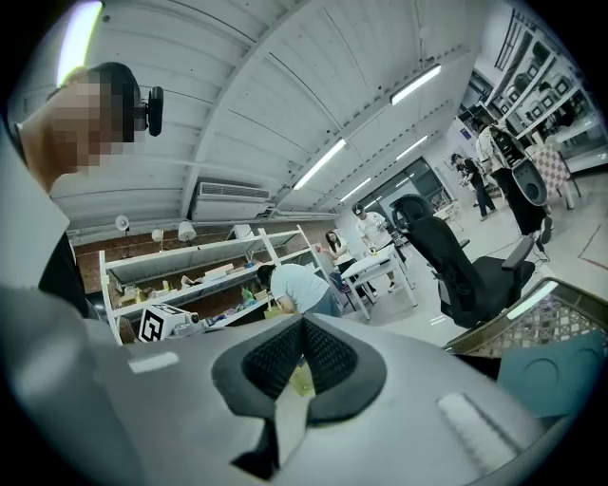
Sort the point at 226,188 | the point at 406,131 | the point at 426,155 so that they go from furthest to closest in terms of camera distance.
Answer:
1. the point at 426,155
2. the point at 406,131
3. the point at 226,188

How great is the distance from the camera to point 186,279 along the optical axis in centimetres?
124.7

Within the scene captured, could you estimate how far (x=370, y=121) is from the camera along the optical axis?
1846mm

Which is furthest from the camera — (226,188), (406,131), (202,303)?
(406,131)

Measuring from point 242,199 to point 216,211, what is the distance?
46.6 cm

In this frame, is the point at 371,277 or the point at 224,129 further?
the point at 371,277

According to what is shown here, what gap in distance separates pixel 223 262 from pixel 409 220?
92.10 inches

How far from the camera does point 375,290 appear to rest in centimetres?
249.8

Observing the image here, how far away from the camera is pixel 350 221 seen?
5.153m

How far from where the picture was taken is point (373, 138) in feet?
8.888

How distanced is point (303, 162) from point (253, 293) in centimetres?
253.5

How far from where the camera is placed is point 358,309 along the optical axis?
2300mm

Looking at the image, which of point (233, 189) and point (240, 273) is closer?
point (240, 273)

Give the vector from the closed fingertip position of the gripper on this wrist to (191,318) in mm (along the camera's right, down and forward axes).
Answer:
(-202, 86, 96)

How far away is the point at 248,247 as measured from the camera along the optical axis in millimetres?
2161

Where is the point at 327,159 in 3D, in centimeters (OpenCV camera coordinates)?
(35.2, -136.8, 218.3)

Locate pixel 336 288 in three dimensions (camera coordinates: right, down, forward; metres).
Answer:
(0.552, 0.827, 2.487)

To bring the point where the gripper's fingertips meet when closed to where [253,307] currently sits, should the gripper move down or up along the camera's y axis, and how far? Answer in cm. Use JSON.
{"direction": "down", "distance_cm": 66.4}

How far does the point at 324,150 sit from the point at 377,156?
212.6cm

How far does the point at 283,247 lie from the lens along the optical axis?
10.460 feet

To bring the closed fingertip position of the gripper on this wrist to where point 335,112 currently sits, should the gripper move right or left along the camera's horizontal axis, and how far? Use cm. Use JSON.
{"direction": "right", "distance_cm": 45.8}

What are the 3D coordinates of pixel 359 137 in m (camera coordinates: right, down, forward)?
(1.119, -2.201, 2.513)

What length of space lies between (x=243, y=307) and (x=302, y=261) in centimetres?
171.1

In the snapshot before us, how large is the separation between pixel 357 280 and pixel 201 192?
8.186 ft

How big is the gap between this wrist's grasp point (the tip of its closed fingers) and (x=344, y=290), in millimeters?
2512

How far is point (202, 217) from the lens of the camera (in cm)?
197.2
